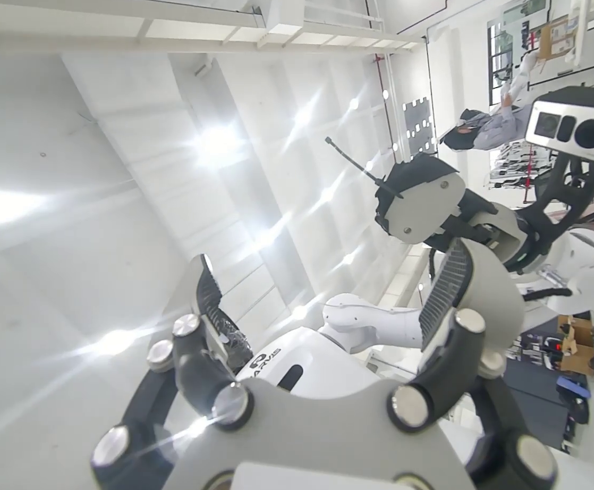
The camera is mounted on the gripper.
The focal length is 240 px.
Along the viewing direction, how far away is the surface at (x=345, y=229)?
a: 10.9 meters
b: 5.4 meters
b
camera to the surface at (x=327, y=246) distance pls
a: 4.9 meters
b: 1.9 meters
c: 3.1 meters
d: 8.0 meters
a
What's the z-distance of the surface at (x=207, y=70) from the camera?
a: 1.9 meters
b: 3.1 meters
b
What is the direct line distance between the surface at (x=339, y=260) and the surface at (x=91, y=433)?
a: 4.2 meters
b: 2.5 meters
a
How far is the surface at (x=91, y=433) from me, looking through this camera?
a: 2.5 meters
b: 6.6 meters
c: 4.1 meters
a
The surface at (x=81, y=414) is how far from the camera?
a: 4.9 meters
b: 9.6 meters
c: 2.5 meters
c
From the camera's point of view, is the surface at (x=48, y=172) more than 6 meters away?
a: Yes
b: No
b
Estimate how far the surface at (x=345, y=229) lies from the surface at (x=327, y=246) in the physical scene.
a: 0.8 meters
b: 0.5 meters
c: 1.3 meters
a
